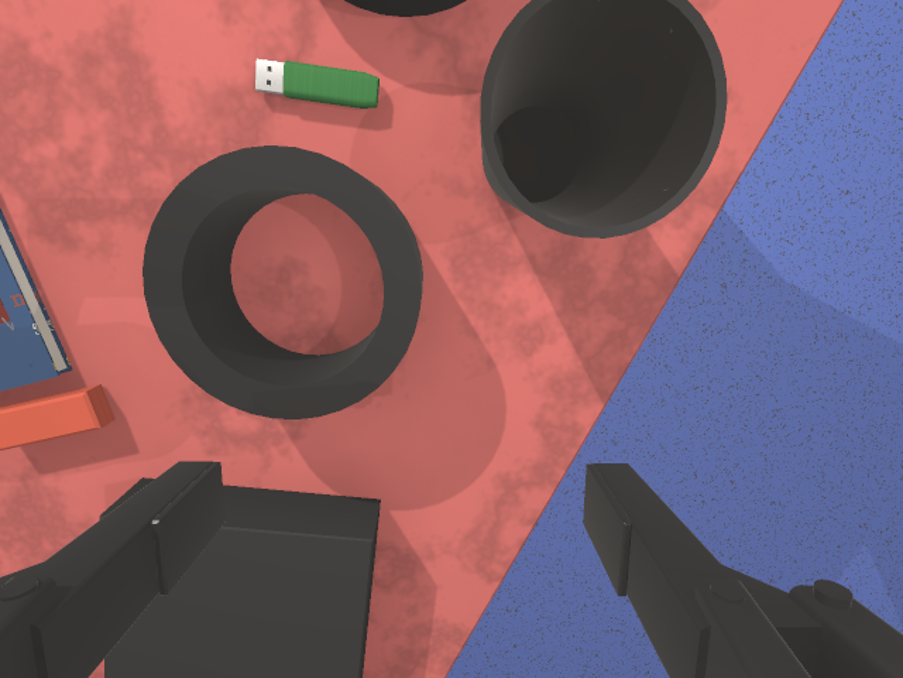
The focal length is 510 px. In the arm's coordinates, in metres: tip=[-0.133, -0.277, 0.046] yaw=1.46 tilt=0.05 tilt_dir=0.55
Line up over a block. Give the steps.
Block: pixel (54, 417)
Spot straight below the gripper: (418, 353)
Gap right in the image ≈ -0.170 m
Gap up in the image ≈ -0.027 m
Image right, in the arm's axes = (cos(yaw), sin(yaw)) = (cos(1.46), sin(1.46)) = (0.111, 0.994)
Image up, in the arm's axes = (-sin(yaw), cos(yaw)) = (-0.994, 0.111)
Move = gap right × image right + gap up × image up = -0.170 × (0.111, 0.994) + (-0.027) × (-0.994, 0.111) = (0.008, -0.172) m
Target = tip + move = (-0.133, -0.277) + (0.008, -0.172) = (-0.125, -0.449) m
Distance to move = √(0.008² + (-0.172)²) = 0.172 m
Lined up before moving (within 0.02 m)? 0.172 ≥ 0.02, so no
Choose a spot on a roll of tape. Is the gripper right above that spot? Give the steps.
Roll of tape: pixel (215, 314)
Spot straight below the gripper: (418, 353)
Gap right in the image ≈ -0.085 m
Gap up in the image ≈ 0.025 m
Image right, in the arm's axes = (cos(yaw), sin(yaw)) = (cos(1.46), sin(1.46)) = (0.111, 0.994)
Image up, in the arm's axes = (-sin(yaw), cos(yaw)) = (-0.994, 0.111)
Move = gap right × image right + gap up × image up = -0.085 × (0.111, 0.994) + 0.025 × (-0.994, 0.111) = (-0.034, -0.082) m
Target = tip + move = (-0.133, -0.277) + (-0.034, -0.082) = (-0.167, -0.359) m
Distance to move = √((-0.034)² + (-0.082)²) = 0.089 m
Lined up (within 0.02 m)? 0.089 ≥ 0.02, so no
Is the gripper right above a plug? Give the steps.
Plug: pixel (318, 84)
Spot straight below the gripper: (418, 353)
Gap right in the image ≈ -0.041 m
Gap up in the image ≈ 0.119 m
Image right, in the arm's axes = (cos(yaw), sin(yaw)) = (cos(1.46), sin(1.46)) = (0.111, 0.994)
Image up, in the arm's axes = (-sin(yaw), cos(yaw)) = (-0.994, 0.111)
Move = gap right × image right + gap up × image up = -0.041 × (0.111, 0.994) + 0.119 × (-0.994, 0.111) = (-0.123, -0.028) m
Target = tip + move = (-0.133, -0.277) + (-0.123, -0.028) = (-0.256, -0.305) m
Distance to move = √((-0.123)² + (-0.028)²) = 0.126 m
Lined up (within 0.02 m)? 0.126 ≥ 0.02, so no
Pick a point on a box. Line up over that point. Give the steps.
Box: pixel (263, 593)
Spot straight below the gripper: (418, 353)
Gap right in the image ≈ -0.073 m
Gap up in the image ≈ -0.106 m
Image right, in the arm's axes = (cos(yaw), sin(yaw)) = (cos(1.46), sin(1.46)) = (0.111, 0.994)
Image up, in the arm's axes = (-sin(yaw), cos(yaw)) = (-0.994, 0.111)
Move = gap right × image right + gap up × image up = -0.073 × (0.111, 0.994) + (-0.106) × (-0.994, 0.111) = (0.097, -0.084) m
Target = tip + move = (-0.133, -0.277) + (0.097, -0.084) = (-0.036, -0.361) m
Distance to move = √(0.097² + (-0.084)²) = 0.128 m
Lined up before moving (within 0.02 m)? 0.128 ≥ 0.02, so no
